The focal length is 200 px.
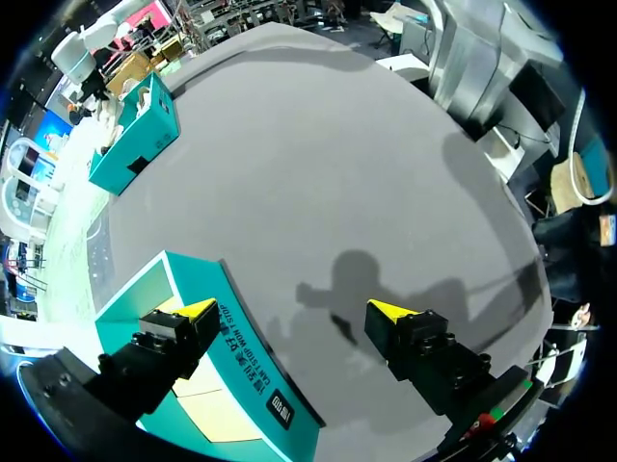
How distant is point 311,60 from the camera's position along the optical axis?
0.458 metres

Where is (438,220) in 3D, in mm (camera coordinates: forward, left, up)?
(301, -240, 17)

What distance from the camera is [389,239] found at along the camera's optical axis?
310 mm

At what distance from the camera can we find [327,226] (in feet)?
1.089

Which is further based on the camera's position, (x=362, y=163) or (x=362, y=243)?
(x=362, y=163)

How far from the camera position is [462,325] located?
24.8 cm

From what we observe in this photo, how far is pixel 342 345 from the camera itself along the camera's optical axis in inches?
11.08

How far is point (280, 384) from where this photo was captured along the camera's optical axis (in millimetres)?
252

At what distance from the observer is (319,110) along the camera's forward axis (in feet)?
1.299

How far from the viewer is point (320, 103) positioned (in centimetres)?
40.1

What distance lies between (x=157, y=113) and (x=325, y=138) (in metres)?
0.432

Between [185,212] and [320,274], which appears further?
[185,212]

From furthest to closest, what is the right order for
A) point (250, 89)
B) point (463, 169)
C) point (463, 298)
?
point (250, 89)
point (463, 169)
point (463, 298)

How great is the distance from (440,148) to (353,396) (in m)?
0.502

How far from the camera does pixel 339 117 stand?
383 millimetres

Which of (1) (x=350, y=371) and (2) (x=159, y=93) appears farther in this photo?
(2) (x=159, y=93)

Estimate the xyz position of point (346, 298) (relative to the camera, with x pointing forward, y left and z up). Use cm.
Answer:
(30.0, -7.0, -10.7)

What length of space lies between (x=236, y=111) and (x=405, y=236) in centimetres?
48.0

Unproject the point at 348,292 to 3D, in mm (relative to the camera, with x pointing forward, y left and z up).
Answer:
(302, -73, -96)

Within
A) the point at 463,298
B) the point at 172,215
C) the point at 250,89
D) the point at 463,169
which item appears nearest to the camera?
the point at 463,298

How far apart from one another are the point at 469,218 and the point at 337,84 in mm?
432

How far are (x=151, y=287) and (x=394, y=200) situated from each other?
0.430 metres

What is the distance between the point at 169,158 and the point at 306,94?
393 mm
